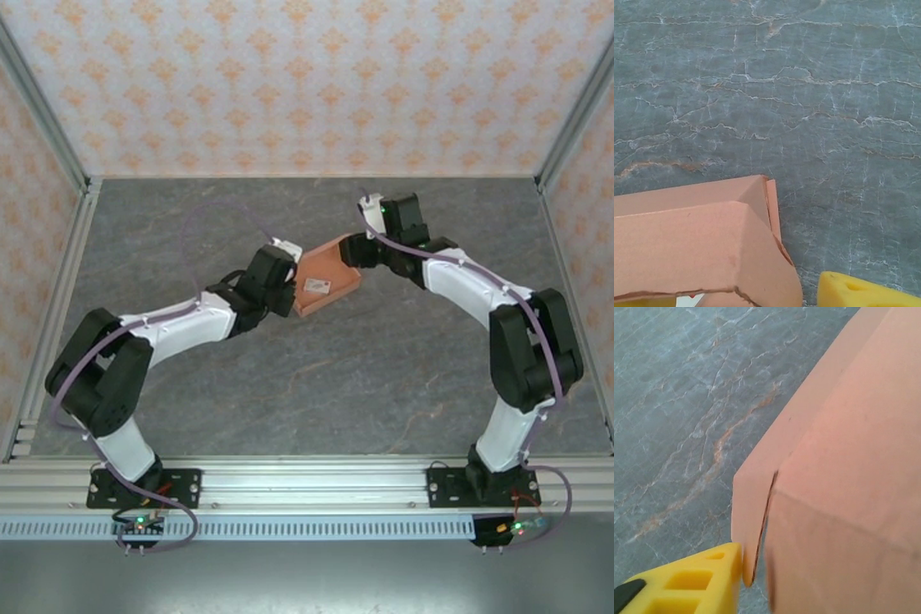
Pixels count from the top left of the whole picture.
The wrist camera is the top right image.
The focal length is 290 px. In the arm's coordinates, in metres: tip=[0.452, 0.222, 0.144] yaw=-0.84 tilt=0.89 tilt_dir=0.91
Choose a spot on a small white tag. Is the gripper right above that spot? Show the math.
Small white tag: pixel (687, 306)
Spot straight below the gripper: (746, 285)
Gap right in the image ≈ -0.066 m
Gap up in the image ≈ -0.008 m
Image right, in the arm's axes = (cos(yaw), sin(yaw)) = (cos(-0.84), sin(-0.84)) = (0.667, -0.745)
Image up, in the arm's axes = (-sin(yaw), cos(yaw)) = (0.745, 0.667)
Move = gap right × image right + gap up × image up = -0.066 × (0.667, -0.745) + (-0.008) × (0.745, 0.667) = (-0.050, 0.044) m
Goal = tip + move = (0.452, 0.222) + (-0.050, 0.044) = (0.402, 0.266) m
Distance to move = √((-0.050)² + 0.044²) = 0.067 m
Lined up (within 0.02 m)? 0.067 ≥ 0.02, so no
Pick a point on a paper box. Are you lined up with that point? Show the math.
Paper box: pixel (654, 244)
Spot straight below the gripper: (746, 285)
Gap right in the image ≈ -0.015 m
Gap up in the image ≈ 0.006 m
Image right, in the arm's axes = (cos(yaw), sin(yaw)) = (cos(-0.84), sin(-0.84)) = (0.667, -0.745)
Image up, in the arm's axes = (-sin(yaw), cos(yaw)) = (0.745, 0.667)
Move = gap right × image right + gap up × image up = -0.015 × (0.667, -0.745) + 0.006 × (0.745, 0.667) = (-0.006, 0.015) m
Goal = tip + move = (0.452, 0.222) + (-0.006, 0.015) = (0.446, 0.237) m
Distance to move = √((-0.006)² + 0.015²) = 0.016 m
Lined up (within 0.02 m)? 0.016 < 0.02, so yes
